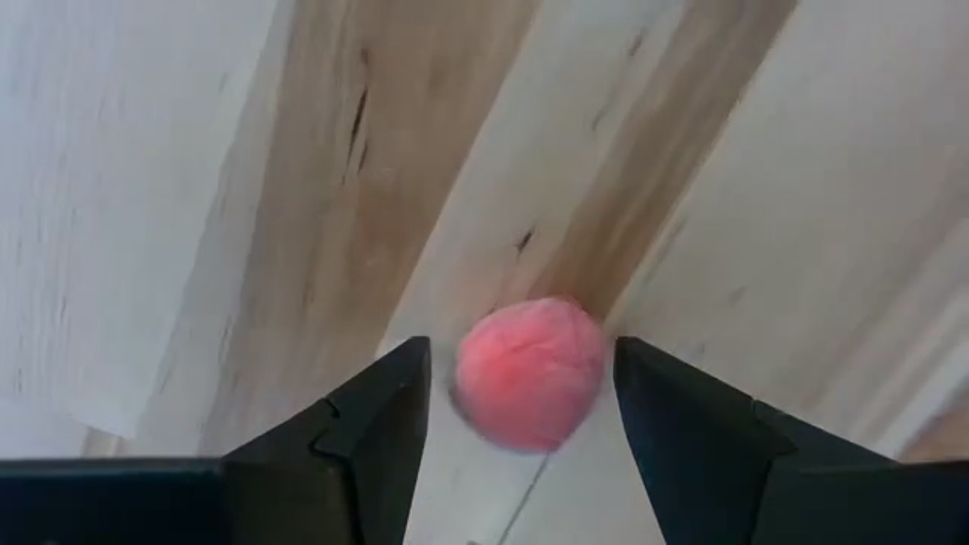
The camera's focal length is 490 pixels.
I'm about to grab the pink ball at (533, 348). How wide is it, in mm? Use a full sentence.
The breadth of the pink ball at (533, 348) is about 30 millimetres.

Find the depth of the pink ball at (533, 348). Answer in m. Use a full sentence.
The pink ball at (533, 348) lies at roughly 0.098 metres from the camera.

